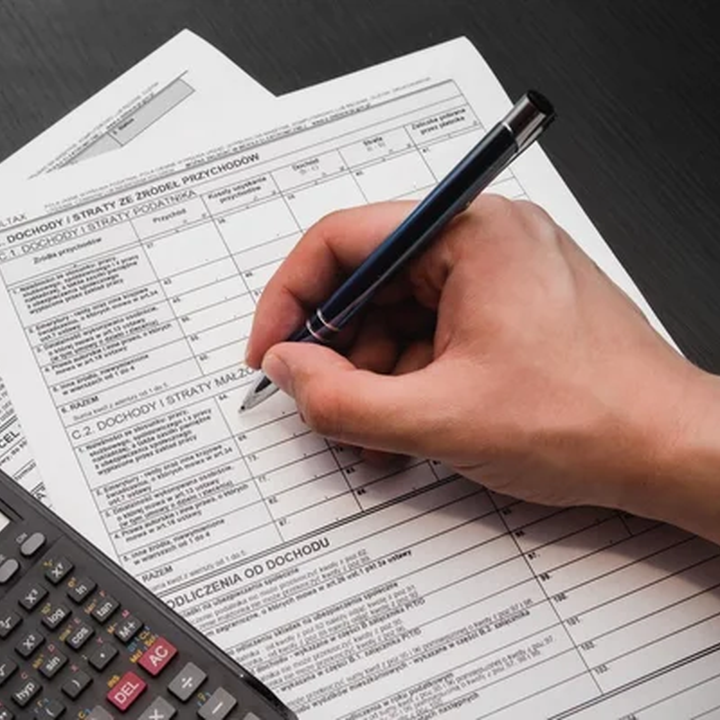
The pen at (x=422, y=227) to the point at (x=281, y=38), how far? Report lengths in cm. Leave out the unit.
14.5
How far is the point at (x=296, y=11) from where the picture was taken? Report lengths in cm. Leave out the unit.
57.4
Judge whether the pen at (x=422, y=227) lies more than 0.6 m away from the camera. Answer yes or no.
no
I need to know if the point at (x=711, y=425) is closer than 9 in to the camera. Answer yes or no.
no
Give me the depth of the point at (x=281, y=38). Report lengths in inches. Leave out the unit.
22.3
